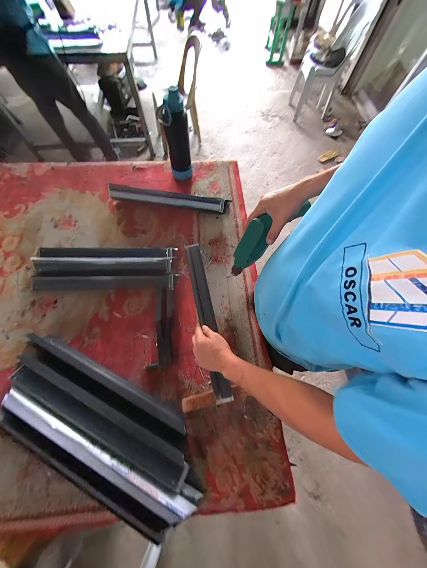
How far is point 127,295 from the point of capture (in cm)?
63.4

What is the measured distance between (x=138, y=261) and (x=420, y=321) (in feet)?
2.184

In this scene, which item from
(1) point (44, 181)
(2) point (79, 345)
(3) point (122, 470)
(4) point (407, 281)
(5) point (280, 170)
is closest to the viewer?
(4) point (407, 281)

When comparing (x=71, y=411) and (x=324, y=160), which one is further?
(x=324, y=160)

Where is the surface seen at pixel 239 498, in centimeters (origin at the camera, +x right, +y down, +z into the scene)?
(6.3, 52.8, 46.3)

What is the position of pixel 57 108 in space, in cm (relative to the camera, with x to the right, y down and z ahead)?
(-114.1, -128.9, 137.8)

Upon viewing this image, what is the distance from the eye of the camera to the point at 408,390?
17.1cm

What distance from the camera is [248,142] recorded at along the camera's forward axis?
214.3cm

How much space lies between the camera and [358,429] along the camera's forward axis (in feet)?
0.717

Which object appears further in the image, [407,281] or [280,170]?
[280,170]

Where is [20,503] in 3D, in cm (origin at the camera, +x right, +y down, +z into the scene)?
(-45.6, 52.1, 44.4)

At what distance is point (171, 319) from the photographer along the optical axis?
613 millimetres

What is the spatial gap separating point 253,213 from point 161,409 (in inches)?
22.33

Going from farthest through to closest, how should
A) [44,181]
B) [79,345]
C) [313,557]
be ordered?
[313,557]
[44,181]
[79,345]

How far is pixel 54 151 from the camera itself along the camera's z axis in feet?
6.177

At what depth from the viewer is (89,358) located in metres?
0.565

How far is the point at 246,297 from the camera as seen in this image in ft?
2.070

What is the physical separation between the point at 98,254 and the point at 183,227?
0.323 meters

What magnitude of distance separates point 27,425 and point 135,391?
0.243 metres

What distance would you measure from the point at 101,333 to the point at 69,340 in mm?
90

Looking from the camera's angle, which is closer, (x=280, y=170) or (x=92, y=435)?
(x=92, y=435)

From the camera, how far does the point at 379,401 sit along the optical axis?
0.197 meters

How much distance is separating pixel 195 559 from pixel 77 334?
1631 millimetres
